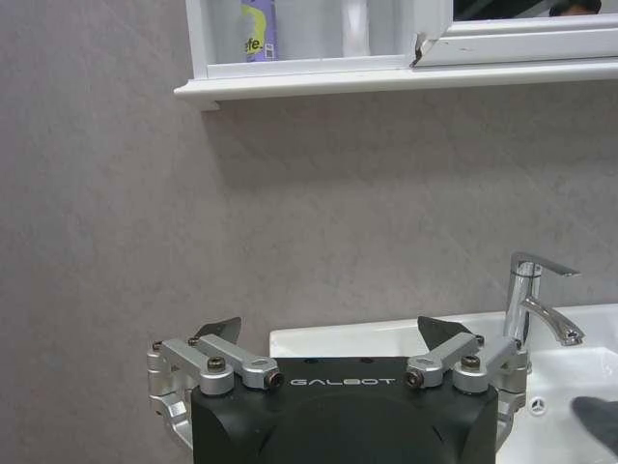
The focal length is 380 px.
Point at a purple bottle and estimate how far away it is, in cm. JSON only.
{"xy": [261, 48], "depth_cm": 49.6}
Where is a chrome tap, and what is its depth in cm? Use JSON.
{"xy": [526, 266], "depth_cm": 55.4}
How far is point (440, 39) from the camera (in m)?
0.463
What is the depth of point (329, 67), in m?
0.479
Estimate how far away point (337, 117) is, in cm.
58.6
